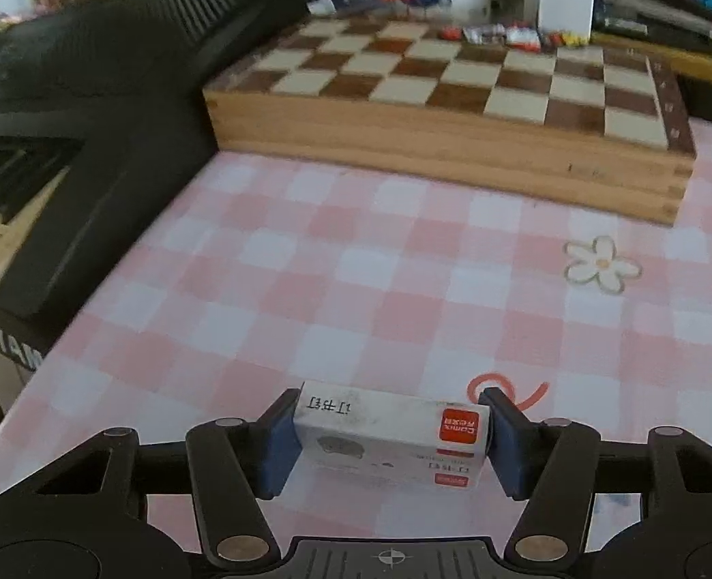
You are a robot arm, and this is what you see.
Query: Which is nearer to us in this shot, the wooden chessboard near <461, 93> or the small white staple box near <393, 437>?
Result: small white staple box
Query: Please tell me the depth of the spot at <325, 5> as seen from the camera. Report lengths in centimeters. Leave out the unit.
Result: 44.3
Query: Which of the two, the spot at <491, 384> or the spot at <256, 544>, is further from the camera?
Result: spot at <491, 384>
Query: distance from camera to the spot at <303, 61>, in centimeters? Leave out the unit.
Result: 30.4
